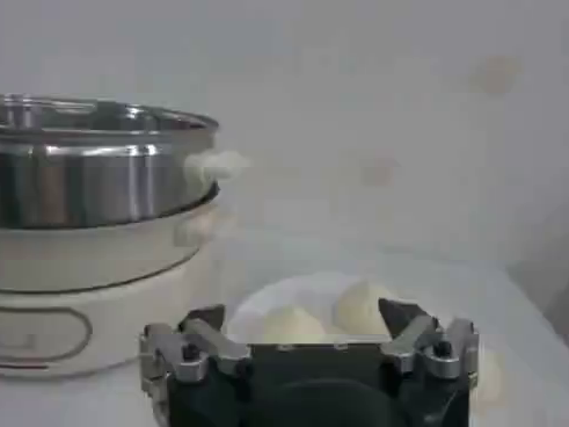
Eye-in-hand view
Tell me how far into the scene the spot at pixel [502, 65] sits, measured from the camera.
A: 0.937 m B: 0.606 m
=> B
Distance from the spot at pixel [169, 20] to the spot at pixel [228, 128]?
A: 0.129 m B: 0.213 m C: 0.352 m D: 0.078 m
=> B
Tell me how far into the scene the spot at pixel [451, 179] sits, measured from the camera.
A: 1.364 m B: 0.666 m
=> B
Is the spot at pixel [498, 241] more in the foreground than the spot at pixel [190, 145]?
A: Yes B: No
=> B
